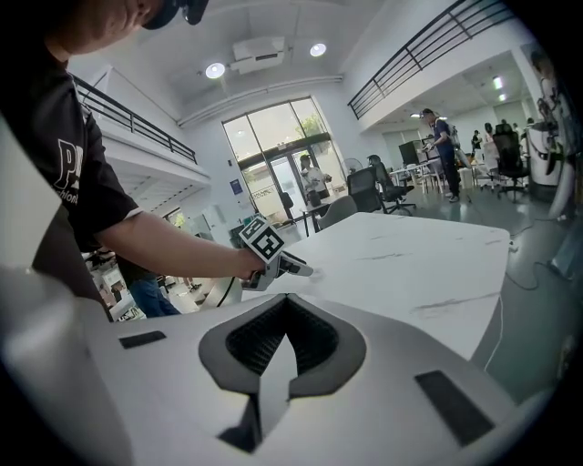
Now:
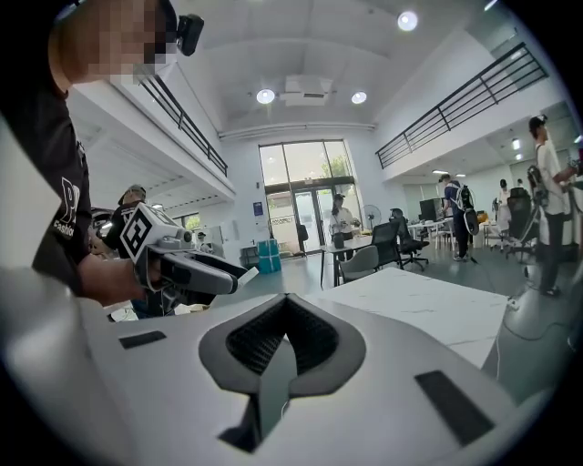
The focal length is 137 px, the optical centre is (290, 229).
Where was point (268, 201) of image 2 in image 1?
[245, 176]
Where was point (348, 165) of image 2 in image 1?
[321, 121]
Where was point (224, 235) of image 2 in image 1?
[209, 221]
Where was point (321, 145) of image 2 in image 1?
[287, 106]
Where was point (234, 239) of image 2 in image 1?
[220, 223]
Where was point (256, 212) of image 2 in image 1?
[235, 191]
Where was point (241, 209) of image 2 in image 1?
[220, 192]
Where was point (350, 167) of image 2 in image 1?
[323, 124]
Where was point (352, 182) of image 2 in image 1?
[329, 138]
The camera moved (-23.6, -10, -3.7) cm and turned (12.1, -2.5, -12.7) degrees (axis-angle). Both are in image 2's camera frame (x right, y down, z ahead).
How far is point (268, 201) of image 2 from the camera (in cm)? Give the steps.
Match in image 1: (245, 176)
Lens distortion: small
Without the rotation = (245, 176) rotated by (-12.1, 2.5, 12.7) degrees = (263, 200)
Shift in x = 263 - 268 = -5 px, too small to triangulate
Estimated depth ≈ 483.0 cm
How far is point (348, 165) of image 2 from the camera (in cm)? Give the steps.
Match in image 1: (321, 121)
Lens distortion: too large to triangulate
Estimated depth ≈ 516.7 cm
